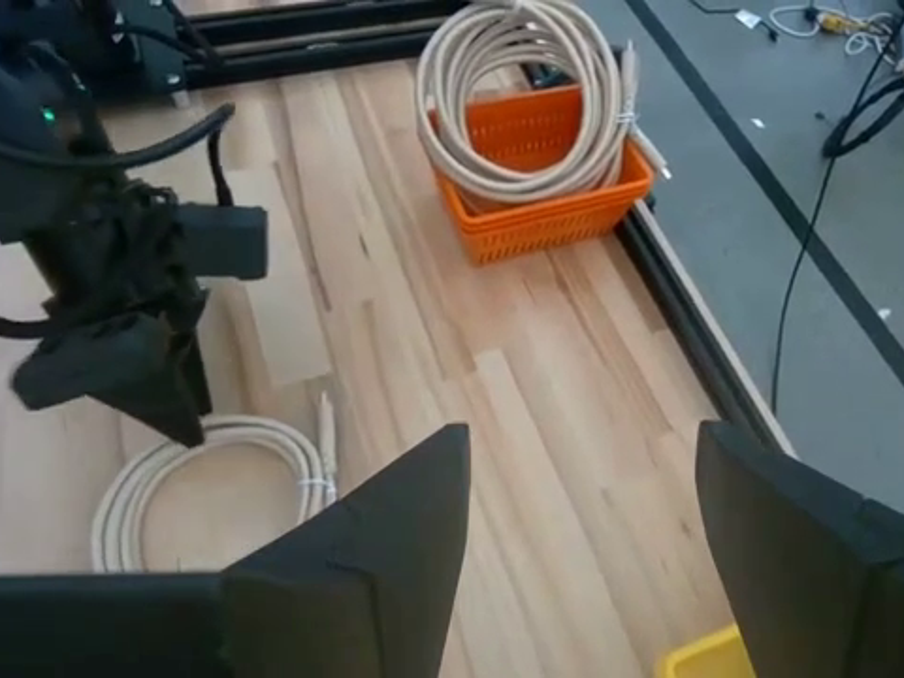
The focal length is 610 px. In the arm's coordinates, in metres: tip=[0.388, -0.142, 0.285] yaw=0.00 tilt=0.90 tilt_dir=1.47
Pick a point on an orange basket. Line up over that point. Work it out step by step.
Orange basket: pixel (522, 125)
Spot straight below the gripper: (488, 629)
Offset right in the picture ≈ 0.007 m
Offset up in the picture ≈ 0.363 m
Picture right, in the arm's axes = (cos(yaw), sin(yaw)) = (cos(0.00), sin(0.00)) = (1.000, 0.000)
Picture up, in the arm's axes = (-sin(yaw), cos(yaw)) = (0.000, 1.000)
Move = offset right × picture right + offset up × picture up = 0.007 × (1.000, 0.000) + 0.363 × (0.000, 1.000) = (0.007, 0.363) m
Goal = tip + move = (0.388, -0.142) + (0.007, 0.363) = (0.395, 0.221) m
Length of the move = √(0.007² + 0.363²) = 0.363 m
Lined up to begin with (within 0.02 m)? 0.363 ≥ 0.02, so no
